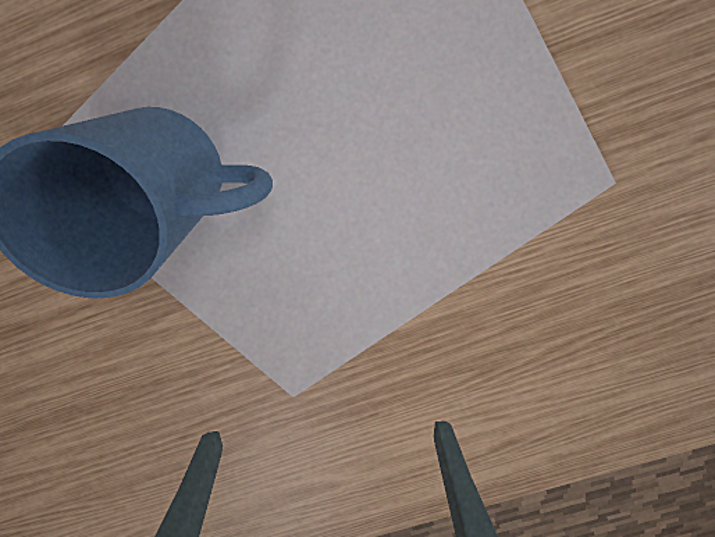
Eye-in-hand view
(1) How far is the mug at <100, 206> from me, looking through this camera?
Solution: 0.23 metres
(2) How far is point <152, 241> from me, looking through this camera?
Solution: 0.22 metres
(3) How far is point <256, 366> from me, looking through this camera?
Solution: 0.31 metres
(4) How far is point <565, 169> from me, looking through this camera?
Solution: 0.25 metres
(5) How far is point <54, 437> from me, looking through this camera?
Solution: 0.34 metres
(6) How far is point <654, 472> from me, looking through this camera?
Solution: 1.39 metres
